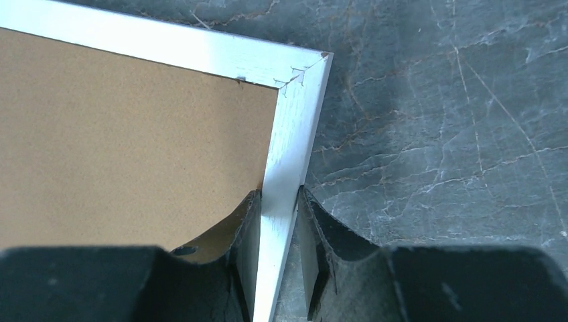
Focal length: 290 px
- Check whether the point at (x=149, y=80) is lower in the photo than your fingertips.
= no
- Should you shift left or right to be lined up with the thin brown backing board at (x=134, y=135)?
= left
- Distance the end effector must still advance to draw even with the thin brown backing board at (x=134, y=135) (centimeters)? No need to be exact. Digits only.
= 4
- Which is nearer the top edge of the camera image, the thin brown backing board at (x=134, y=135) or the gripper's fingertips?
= the thin brown backing board at (x=134, y=135)
